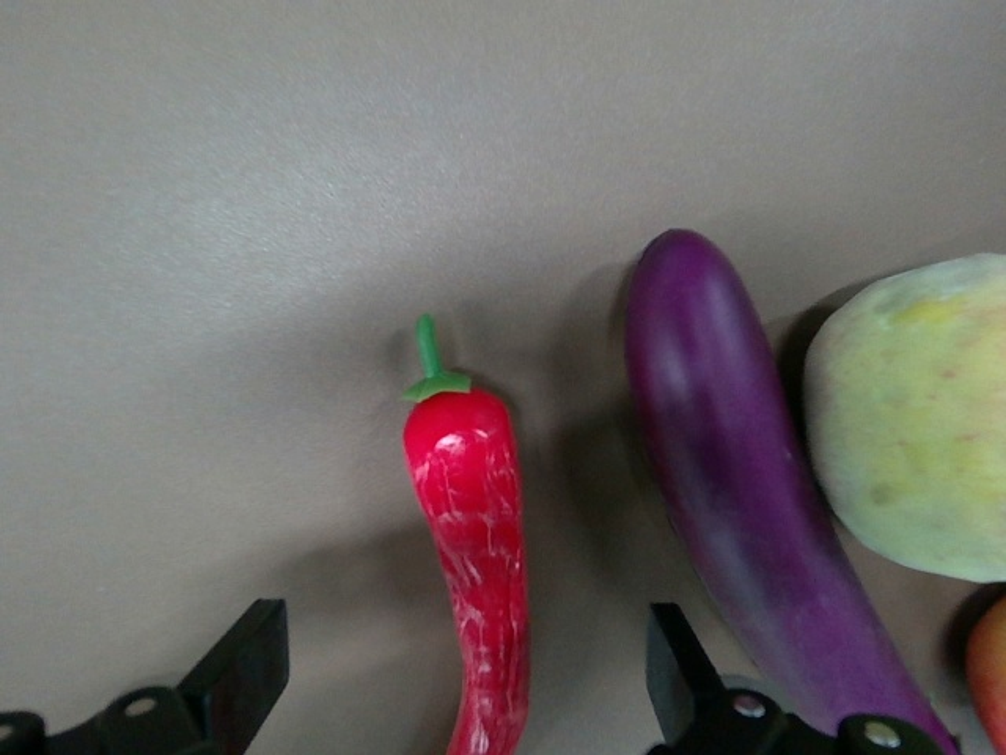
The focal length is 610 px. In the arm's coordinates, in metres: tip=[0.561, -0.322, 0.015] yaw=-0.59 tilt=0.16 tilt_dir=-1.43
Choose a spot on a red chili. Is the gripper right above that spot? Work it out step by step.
Red chili: pixel (469, 545)
Going straight down, the gripper lands at: (469, 612)
Gap right in the picture: about 0.001 m
Gap up in the picture: about 0.020 m
Picture right, in the arm's axes = (cos(yaw), sin(yaw)) = (cos(-0.59), sin(-0.59)) = (0.831, -0.556)
Picture up, in the arm's axes = (-sin(yaw), cos(yaw)) = (0.556, 0.831)
Move = gap right * picture right + gap up * picture up = 0.001 * (0.831, -0.556) + 0.020 * (0.556, 0.831) = (0.012, 0.016) m
Goal = tip + move = (0.561, -0.322) + (0.012, 0.016) = (0.573, -0.306) m
Length of the move = sqrt(0.012^2 + 0.016^2) = 0.02000 m
Lined up (within 0.02 m)? 0.02000 >= 0.02, so no
